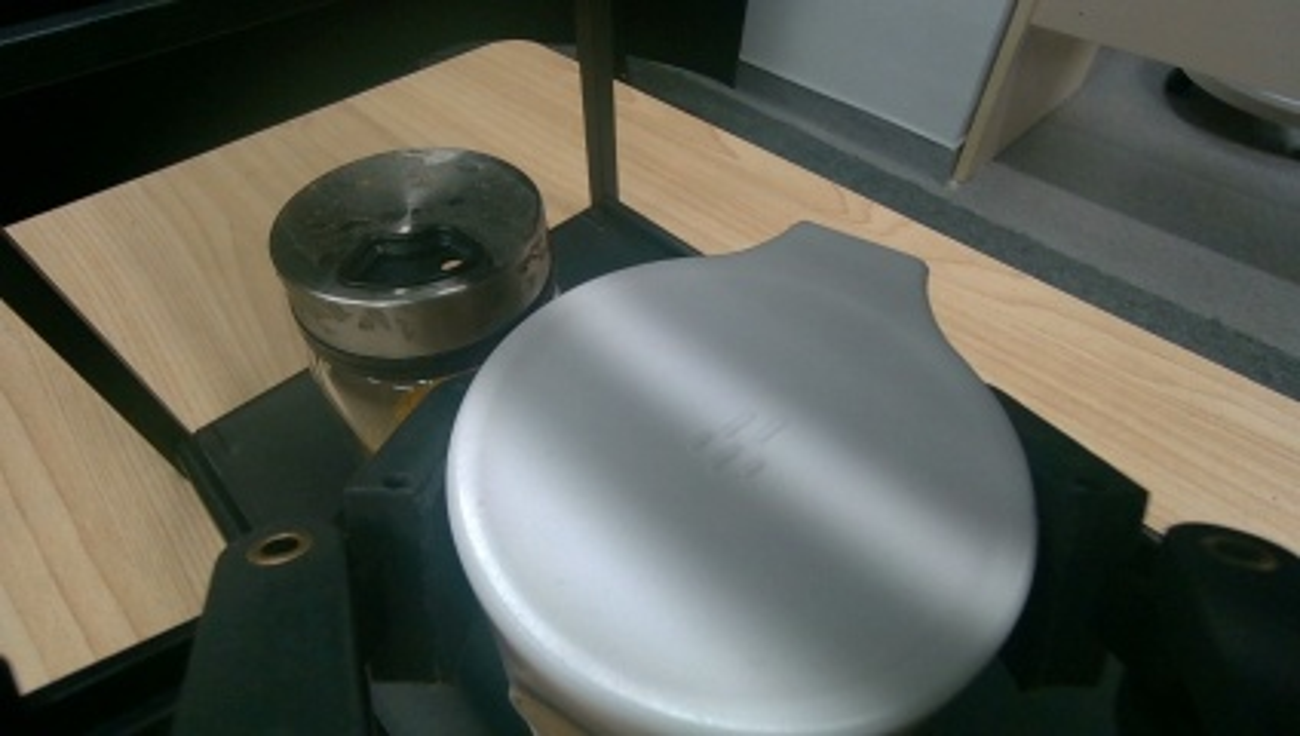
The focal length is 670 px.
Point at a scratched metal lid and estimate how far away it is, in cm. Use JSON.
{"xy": [743, 498], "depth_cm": 7.2}
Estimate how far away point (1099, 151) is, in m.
1.59
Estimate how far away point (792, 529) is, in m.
0.07
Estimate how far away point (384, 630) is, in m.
0.07
